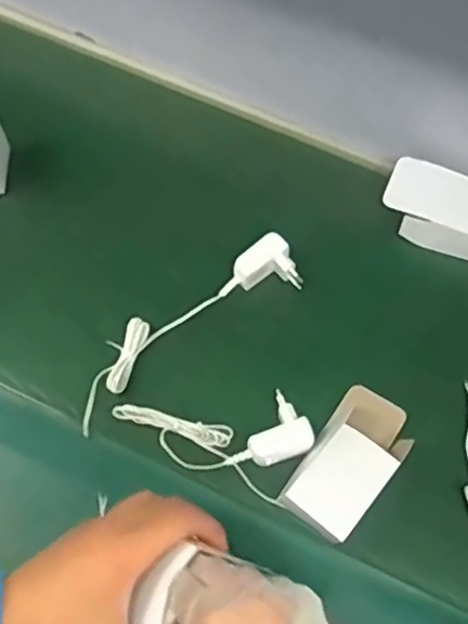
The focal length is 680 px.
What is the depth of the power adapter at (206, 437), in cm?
64.2
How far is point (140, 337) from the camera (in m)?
0.652
